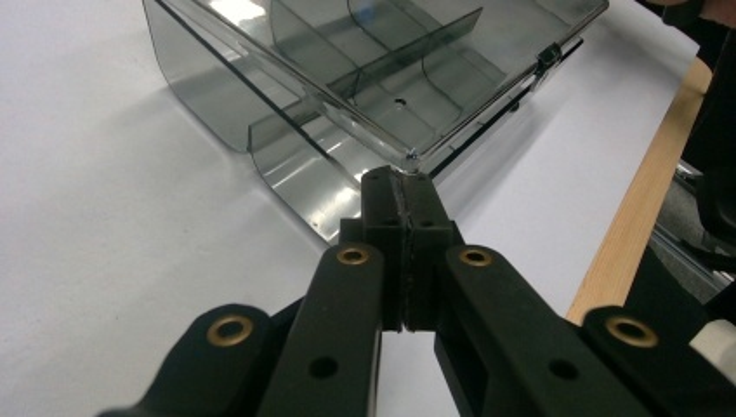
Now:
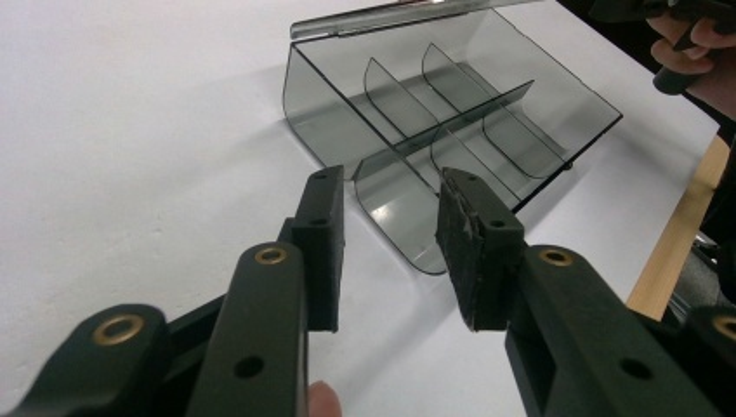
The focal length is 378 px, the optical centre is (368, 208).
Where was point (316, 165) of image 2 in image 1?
[211, 140]
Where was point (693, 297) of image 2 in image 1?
[681, 230]
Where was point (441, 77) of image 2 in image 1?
[373, 17]
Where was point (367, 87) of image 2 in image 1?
[276, 38]
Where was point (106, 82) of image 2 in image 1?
out of view
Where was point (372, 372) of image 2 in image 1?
hidden
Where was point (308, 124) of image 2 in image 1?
[189, 88]
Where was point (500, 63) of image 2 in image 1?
out of view
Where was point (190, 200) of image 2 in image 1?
[34, 202]
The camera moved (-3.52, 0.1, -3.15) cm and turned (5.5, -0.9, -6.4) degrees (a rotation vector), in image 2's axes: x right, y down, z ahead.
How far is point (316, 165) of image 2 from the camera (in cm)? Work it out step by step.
In image 1: (211, 140)
Lens distortion: small
Corrected for the turn = (211, 140) rotated by (-5.5, 0.9, 6.4) degrees = (226, 161)
Disparity in x = 226 - 316 = -90 px
Pixels from centre = 226 - 368 = -142 px
Depth = (focal length * move right - pixels from centre * move ahead) / disparity = (378 * (-3.52) - (-142) * (-3.15)) / (-90) = (-1330.56 - 447.3) / (-90) = -1777.86 / (-90) = 19.8 cm
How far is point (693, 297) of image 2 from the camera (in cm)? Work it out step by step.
In image 1: (681, 230)
Lens distortion: small
Corrected for the turn = (681, 230) rotated by (-5.5, 0.9, 6.4) degrees = (689, 303)
Disparity in y = 303 - 297 = 6 px, too small to triangulate
Depth: about 114.6 cm
